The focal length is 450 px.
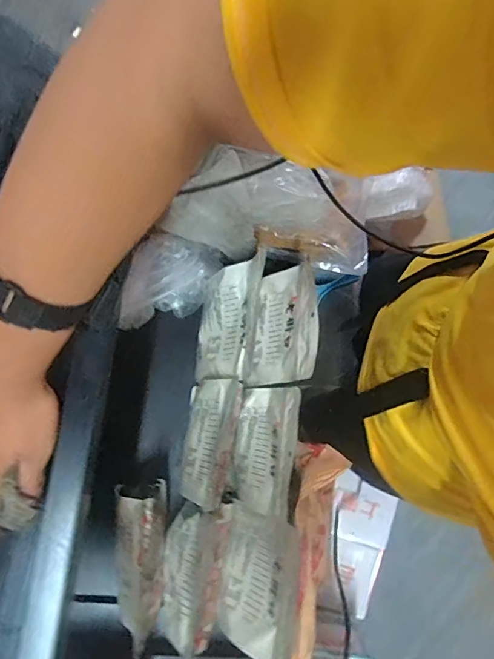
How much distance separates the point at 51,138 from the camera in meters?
0.240

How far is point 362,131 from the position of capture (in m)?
0.186

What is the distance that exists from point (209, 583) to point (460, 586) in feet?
2.878

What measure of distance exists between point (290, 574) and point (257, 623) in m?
0.088

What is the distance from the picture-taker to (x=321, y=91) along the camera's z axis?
0.570 ft

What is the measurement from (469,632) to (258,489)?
3.080ft

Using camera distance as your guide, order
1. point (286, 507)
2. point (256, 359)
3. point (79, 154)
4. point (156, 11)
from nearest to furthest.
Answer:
point (156, 11) < point (79, 154) < point (286, 507) < point (256, 359)

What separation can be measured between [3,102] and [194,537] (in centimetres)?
55.9

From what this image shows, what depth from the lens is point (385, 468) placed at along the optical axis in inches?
22.26

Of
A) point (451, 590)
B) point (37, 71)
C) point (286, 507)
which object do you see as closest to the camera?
point (37, 71)

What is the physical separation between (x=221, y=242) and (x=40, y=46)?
0.350 metres

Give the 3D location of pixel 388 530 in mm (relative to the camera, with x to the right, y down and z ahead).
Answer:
(316, 447, 1009)

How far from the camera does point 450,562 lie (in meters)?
1.174

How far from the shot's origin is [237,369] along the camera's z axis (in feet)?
2.021

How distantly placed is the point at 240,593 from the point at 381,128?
628 mm

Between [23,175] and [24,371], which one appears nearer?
[23,175]

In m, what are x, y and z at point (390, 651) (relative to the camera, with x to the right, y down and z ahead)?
(0.384, 0.858, 1.209)

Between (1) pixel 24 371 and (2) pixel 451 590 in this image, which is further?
(2) pixel 451 590

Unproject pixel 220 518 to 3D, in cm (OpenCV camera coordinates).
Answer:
(-3.8, 26.6, 63.7)

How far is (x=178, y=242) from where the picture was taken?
70.8 cm

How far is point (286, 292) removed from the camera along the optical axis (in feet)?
2.169

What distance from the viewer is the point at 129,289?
2.070 ft

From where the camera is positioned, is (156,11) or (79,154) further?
(79,154)
